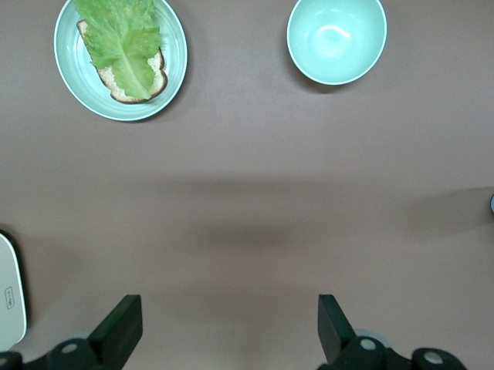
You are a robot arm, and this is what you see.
In the camera picture, the vertical way to aim at the pale green bowl at (335, 36) is up.
Relative to the gripper, the pale green bowl at (335, 36) is on the right.
